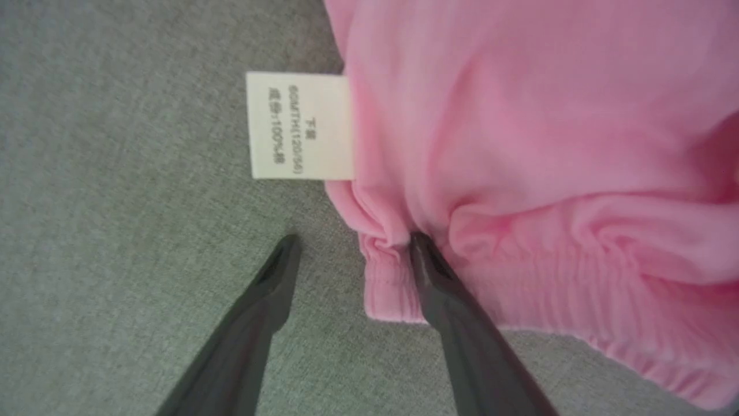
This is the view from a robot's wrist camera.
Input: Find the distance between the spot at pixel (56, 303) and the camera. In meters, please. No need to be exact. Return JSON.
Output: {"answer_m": 0.11}
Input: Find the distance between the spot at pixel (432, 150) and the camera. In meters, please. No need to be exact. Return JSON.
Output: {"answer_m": 0.09}
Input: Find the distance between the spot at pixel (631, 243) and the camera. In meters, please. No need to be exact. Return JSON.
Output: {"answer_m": 0.10}
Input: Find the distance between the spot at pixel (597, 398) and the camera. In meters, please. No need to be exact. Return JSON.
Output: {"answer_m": 0.12}
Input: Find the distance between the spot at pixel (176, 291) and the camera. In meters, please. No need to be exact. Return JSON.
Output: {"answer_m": 0.10}
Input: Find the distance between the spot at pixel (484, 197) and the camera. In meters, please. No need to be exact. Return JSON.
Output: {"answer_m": 0.10}
